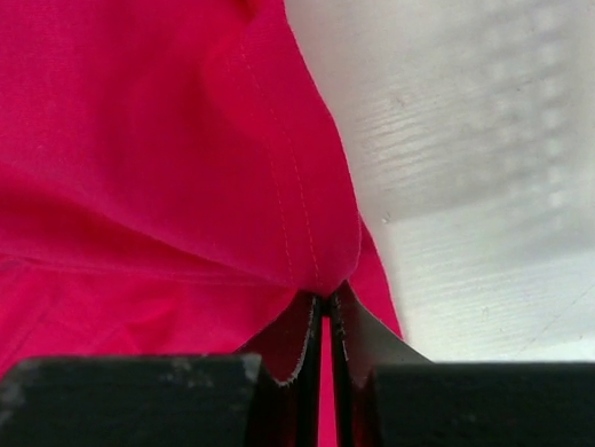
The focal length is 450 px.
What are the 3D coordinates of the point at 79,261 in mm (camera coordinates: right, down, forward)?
(-75, 13, 161)

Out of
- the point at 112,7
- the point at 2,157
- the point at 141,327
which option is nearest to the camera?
the point at 112,7

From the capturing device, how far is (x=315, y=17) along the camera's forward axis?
0.13 meters

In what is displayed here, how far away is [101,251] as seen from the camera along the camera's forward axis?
16.0cm

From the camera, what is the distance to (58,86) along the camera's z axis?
0.14 m

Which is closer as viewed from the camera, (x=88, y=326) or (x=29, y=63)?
(x=29, y=63)

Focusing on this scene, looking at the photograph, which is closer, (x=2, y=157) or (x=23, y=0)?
(x=23, y=0)

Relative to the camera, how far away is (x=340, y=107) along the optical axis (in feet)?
0.46

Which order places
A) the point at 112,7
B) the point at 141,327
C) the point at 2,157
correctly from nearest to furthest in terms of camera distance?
the point at 112,7
the point at 2,157
the point at 141,327

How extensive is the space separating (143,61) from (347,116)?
0.06m

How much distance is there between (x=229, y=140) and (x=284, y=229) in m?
0.03

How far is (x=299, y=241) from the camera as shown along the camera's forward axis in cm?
14.7

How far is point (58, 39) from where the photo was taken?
0.423 ft

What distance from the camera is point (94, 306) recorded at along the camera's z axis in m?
0.18

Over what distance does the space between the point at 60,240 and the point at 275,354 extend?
11.1 cm

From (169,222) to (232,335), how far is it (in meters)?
0.05

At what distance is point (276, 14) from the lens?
0.12 metres

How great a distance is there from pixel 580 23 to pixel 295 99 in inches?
3.43

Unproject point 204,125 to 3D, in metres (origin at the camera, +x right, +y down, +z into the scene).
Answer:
(-0.029, -0.030, 0.141)

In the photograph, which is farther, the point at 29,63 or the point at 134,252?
the point at 134,252

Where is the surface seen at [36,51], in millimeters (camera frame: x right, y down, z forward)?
(-74, -49, 131)

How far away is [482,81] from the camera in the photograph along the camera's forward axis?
135mm

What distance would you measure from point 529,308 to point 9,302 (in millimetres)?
207
